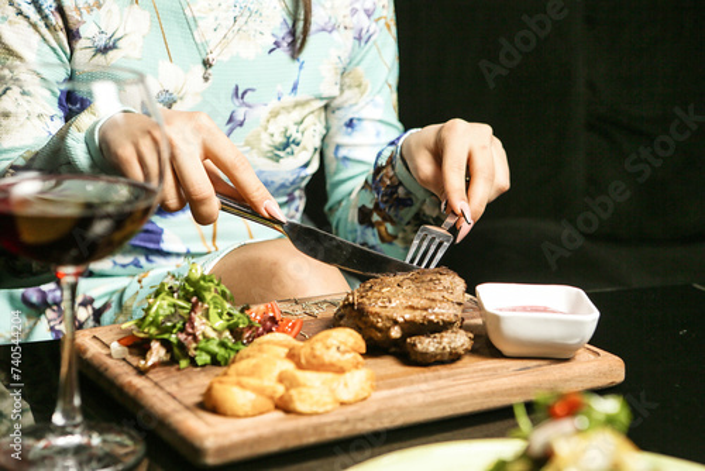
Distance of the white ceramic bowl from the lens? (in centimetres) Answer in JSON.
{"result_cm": 76.7}
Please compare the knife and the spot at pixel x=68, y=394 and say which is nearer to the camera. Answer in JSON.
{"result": "spot at pixel x=68, y=394"}
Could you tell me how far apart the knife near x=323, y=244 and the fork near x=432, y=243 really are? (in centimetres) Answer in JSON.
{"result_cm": 11.0}
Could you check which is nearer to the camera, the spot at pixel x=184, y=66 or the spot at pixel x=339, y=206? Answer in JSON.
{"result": "spot at pixel x=184, y=66"}
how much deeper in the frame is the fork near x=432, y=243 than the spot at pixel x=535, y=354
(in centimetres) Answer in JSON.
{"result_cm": 14.5}
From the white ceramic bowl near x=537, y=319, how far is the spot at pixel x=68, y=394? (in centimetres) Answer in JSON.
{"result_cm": 30.9}
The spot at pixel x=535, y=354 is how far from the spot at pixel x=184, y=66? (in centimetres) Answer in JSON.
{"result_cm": 42.8}
